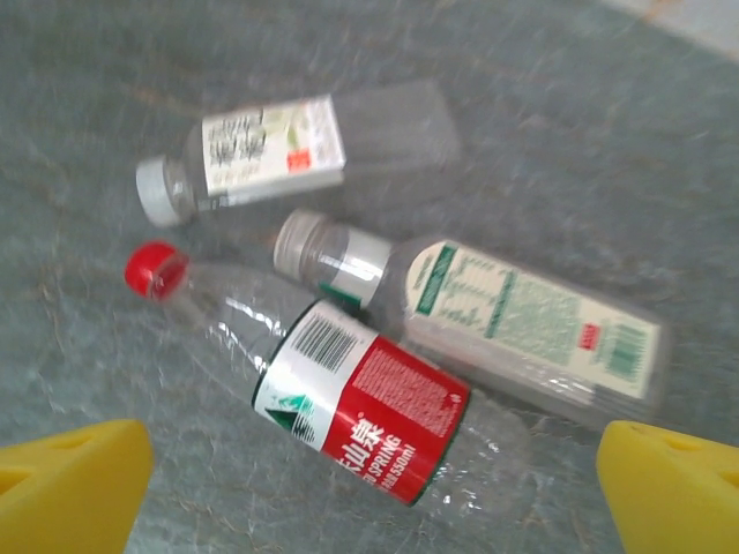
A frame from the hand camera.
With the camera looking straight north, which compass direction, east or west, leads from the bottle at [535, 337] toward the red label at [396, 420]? West.
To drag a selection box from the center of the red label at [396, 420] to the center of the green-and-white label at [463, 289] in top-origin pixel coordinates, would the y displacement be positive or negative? Negative.
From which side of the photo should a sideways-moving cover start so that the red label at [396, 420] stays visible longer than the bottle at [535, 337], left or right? Right.
